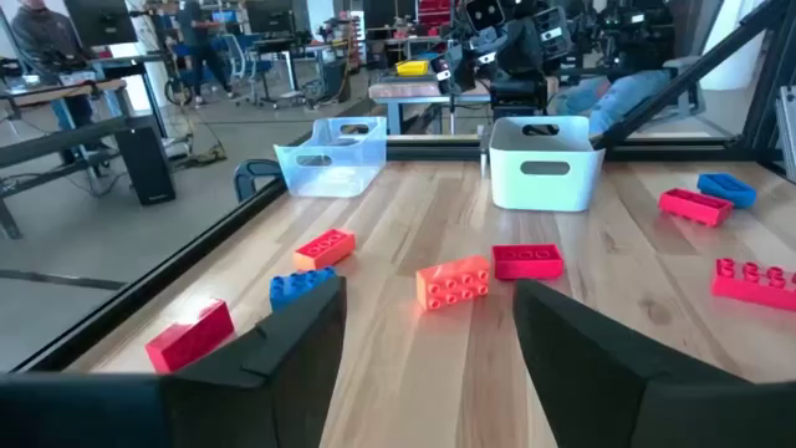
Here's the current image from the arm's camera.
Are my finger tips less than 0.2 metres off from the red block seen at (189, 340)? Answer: No.
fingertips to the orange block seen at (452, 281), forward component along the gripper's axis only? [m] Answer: 0.222 metres.
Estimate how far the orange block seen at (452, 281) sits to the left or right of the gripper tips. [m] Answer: 0.034 metres to the right.
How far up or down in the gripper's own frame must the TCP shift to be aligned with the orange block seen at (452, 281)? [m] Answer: 0.111 metres down.
